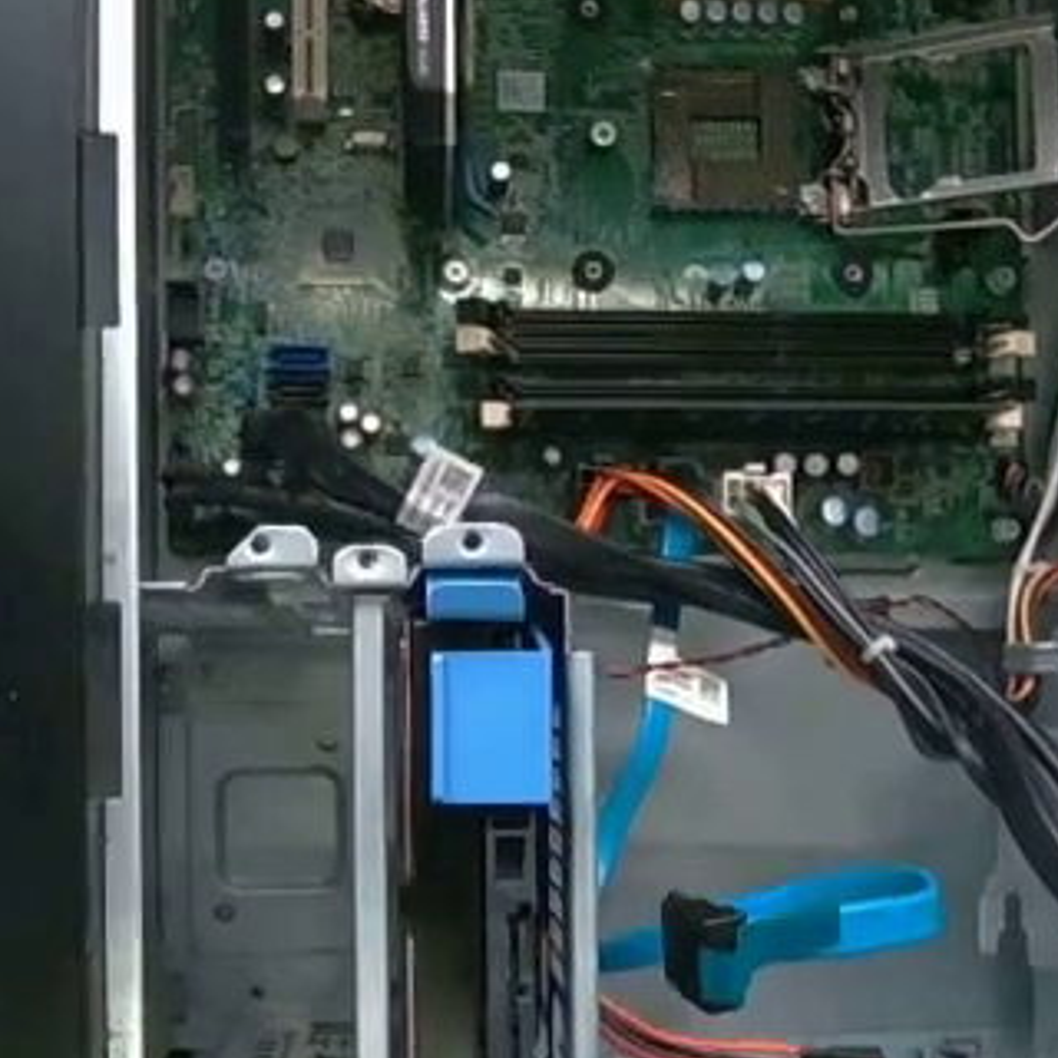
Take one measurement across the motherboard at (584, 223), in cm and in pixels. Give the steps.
True span ~ 23.6 cm
Edge pixels: (163, 223), (1023, 223)
Span in pixels = 1023 - 163 = 860 px
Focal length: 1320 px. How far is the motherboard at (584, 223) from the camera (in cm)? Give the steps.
Distance = focal length * true span / span in pixels = 1320 * 23.6 / 860 = 36.2 cm
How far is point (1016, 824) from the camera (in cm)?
27.7
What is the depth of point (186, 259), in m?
0.362
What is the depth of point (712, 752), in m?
0.390
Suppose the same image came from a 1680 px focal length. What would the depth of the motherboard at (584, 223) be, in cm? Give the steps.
Distance = focal length * true span / span in pixels = 1680 * 23.6 / 860 = 46.1 cm
